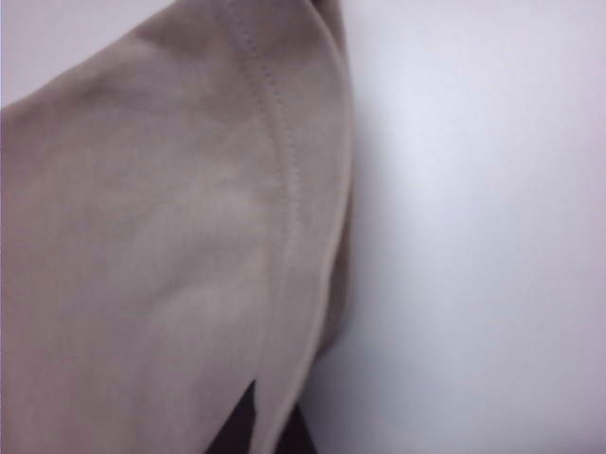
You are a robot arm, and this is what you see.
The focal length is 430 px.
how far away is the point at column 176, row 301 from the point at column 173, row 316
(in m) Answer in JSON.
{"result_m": 0.004}
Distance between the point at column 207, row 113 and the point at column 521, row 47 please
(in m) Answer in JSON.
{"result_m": 0.085}
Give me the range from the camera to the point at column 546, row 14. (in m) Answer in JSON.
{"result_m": 0.098}
